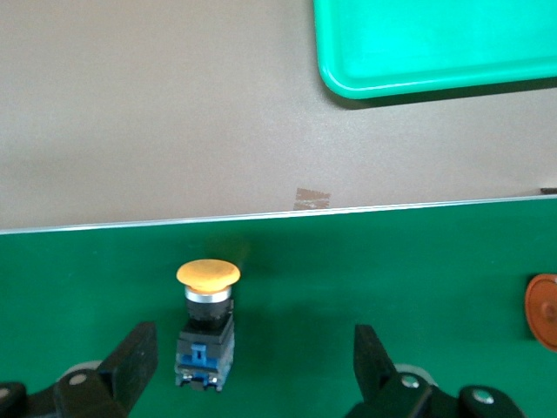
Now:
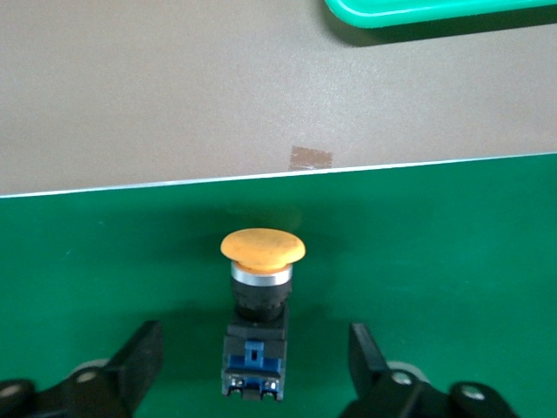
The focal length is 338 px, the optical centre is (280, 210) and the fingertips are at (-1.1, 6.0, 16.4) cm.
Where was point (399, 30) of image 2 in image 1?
[384, 98]
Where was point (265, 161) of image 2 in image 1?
[274, 200]
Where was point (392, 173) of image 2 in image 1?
[366, 215]
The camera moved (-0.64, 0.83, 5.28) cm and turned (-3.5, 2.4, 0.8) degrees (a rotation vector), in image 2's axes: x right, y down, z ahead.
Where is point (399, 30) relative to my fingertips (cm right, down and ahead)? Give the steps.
In image 1: (384, 98)
Lens distortion: small
Without the rotation = (384, 98) rotated by (3.5, -2.4, -0.8) degrees = (369, 75)
Parallax in y = 75 − 30 = 45 px
Pixels from centre = 75 − 210 = -135 px
Depth = (focal length × move down − pixels from centre × move ahead) / parallax = (338 × 0.83 − (-135) × 5.28) / 45 = (280.54 − (-712.8)) / 45 = 993.34 / 45 = 22.1 cm
Right of the camera ≈ 7.9 cm
Down from the camera ≈ -11.9 cm
Offset = (right, down, depth) − fingertips = (7.9, -11.9, 22.1) − (-1.1, 6.0, 16.4) = (9.0, -17.9, 5.7) cm
Between the fingers? no
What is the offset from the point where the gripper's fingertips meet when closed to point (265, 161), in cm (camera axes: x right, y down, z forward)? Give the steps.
In image 1: (274, 200)
Lens distortion: small
Without the rotation = (274, 200) rotated by (3.5, -2.4, -0.8) degrees = (259, 179)
Parallax in y = 179 − 161 = 18 px
Pixels from centre = 179 − 210 = -31 px
Depth = (focal length × move down − pixels from centre × move ahead) / parallax = (338 × 0.83 − (-31) × 5.28) / 18 = (280.54 − (-163.68)) / 18 = 444.22 / 18 = 24.7 cm
Right of the camera = (x − centre x) × depth / focal length = (265 − 280) × 24.7 / 338 = -1.1 cm
Down from the camera = (y − centre y) × depth / focal length = (161 − 210) × 24.7 / 338 = -3.6 cm
Offset = (right, down, depth) − fingertips = (-1.1, -3.6, 24.7) − (-1.1, 6.0, 16.4) = (0.0, -9.6, 8.3) cm
Between the fingers? no
